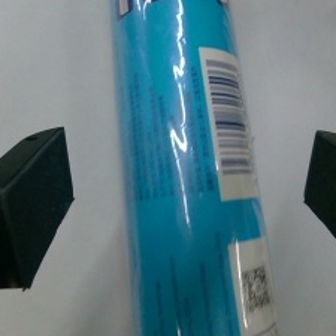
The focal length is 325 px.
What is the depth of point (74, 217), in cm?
16.9
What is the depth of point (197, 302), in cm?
10.9
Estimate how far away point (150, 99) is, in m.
0.127
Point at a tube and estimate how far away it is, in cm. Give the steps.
Pixel: (179, 127)
Opposite edges: (123, 164), (253, 150)
Size in pixels = sqrt((253 - 123)^2 + (164 - 150)^2) = 131 px
Actual size: about 5.2 cm
Depth = focal length * actual size / size in pixels = 325 * 5.2 / 131 = 12.9 cm
